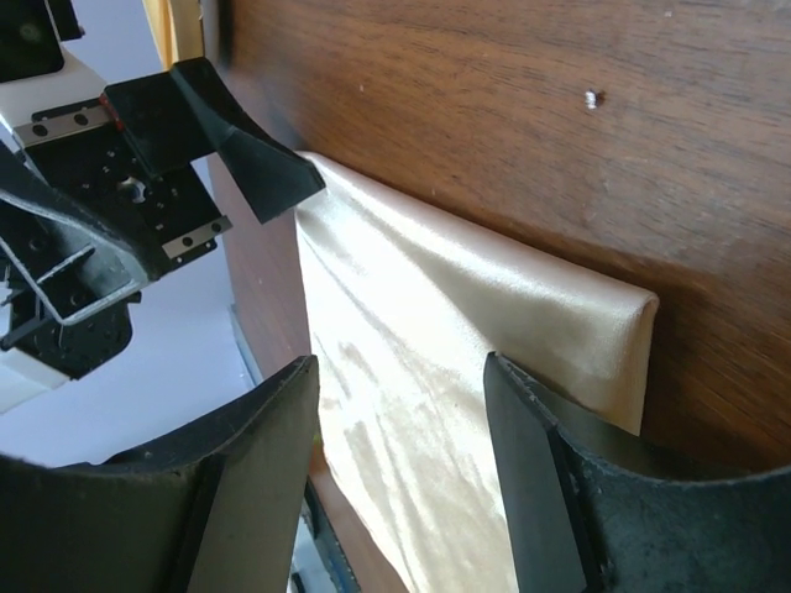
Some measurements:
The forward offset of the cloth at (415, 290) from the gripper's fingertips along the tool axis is 0.038 metres.
